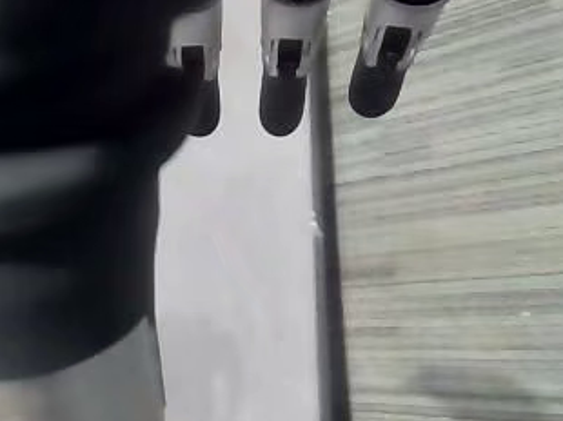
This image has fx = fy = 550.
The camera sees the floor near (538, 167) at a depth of 622 millimetres.
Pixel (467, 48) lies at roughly 692 millimetres from the camera.
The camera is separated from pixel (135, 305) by 58 millimetres.
